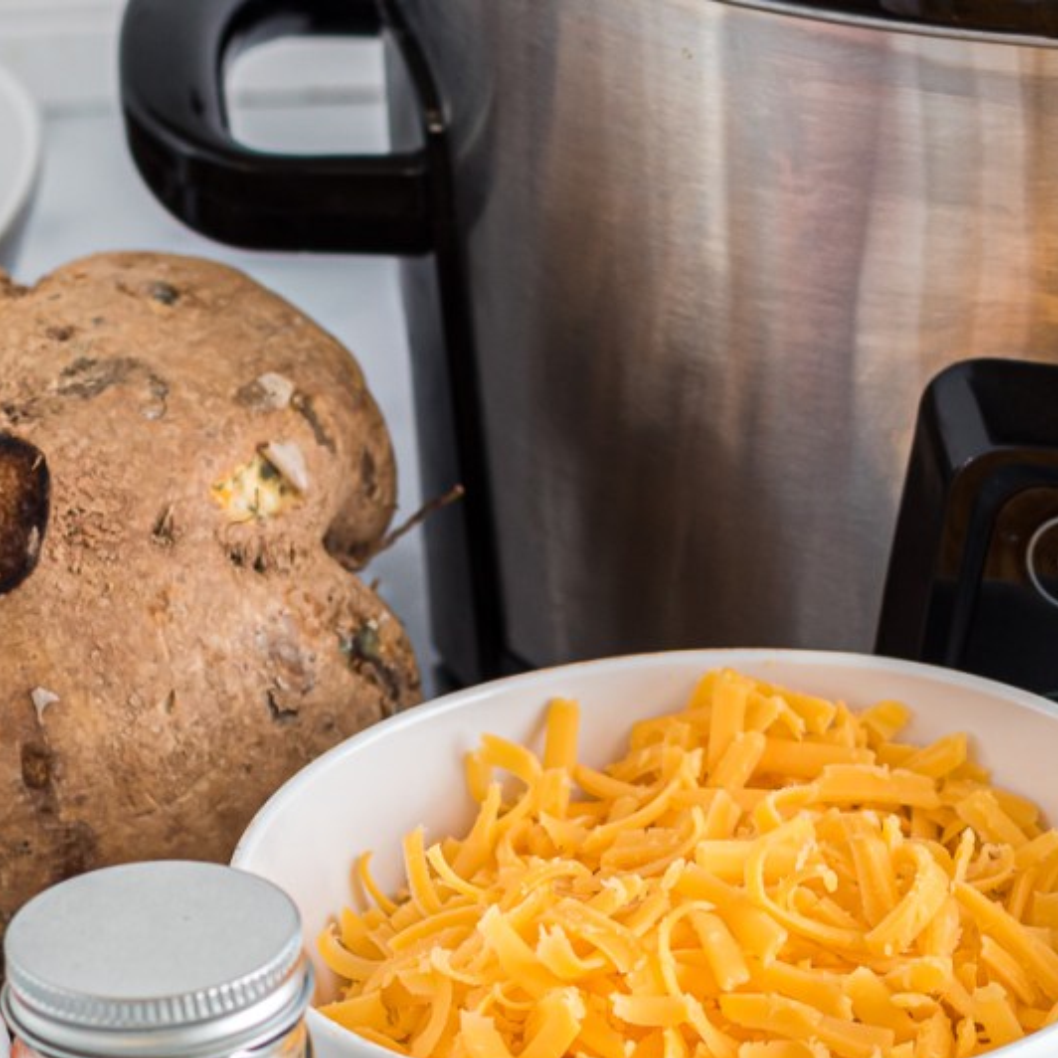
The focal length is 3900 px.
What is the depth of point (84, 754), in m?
0.712
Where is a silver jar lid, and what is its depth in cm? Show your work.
Position in the image: (156, 963)
Edge pixels: (10, 977), (303, 955)
Size in the image = √((303 − 10)² + (977 − 955)²) = 294 px
True size ≈ 4.3 cm
Distance from the camera = focal length × true size / size in the image = 3900 × 4.3 / 294 = 57.0 cm
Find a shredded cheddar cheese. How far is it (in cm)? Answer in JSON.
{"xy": [722, 909], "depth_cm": 65.8}
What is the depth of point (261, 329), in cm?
75.3
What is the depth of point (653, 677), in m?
0.734
